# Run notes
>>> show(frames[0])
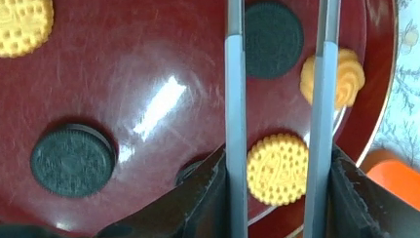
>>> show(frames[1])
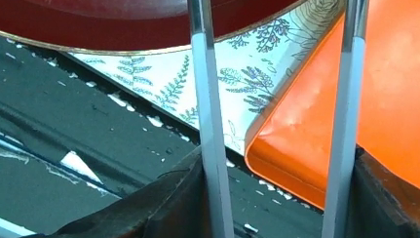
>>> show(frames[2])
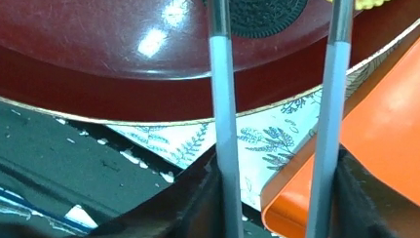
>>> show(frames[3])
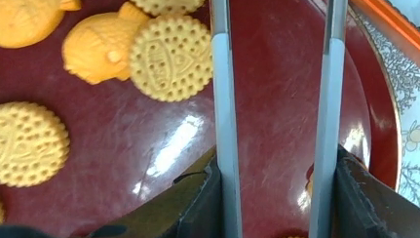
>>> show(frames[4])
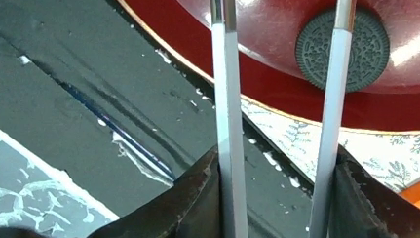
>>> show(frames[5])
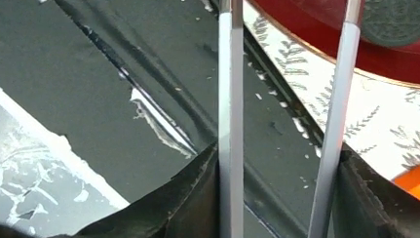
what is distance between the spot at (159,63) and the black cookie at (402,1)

Best guess: 13.0 centimeters.

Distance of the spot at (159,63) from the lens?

23.4 centimeters or so.

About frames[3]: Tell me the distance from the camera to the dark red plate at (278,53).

Somewhere near 24.4 centimeters.

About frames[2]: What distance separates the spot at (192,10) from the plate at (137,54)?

I'd say 3.3 centimeters.

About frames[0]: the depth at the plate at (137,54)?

The depth is 25.5 centimeters.

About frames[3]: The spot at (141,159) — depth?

Looks like 26.5 centimeters.

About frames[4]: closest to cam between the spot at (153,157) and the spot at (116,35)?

Closer: the spot at (116,35)

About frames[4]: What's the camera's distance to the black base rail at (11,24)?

The black base rail at (11,24) sits about 24.2 centimeters away.

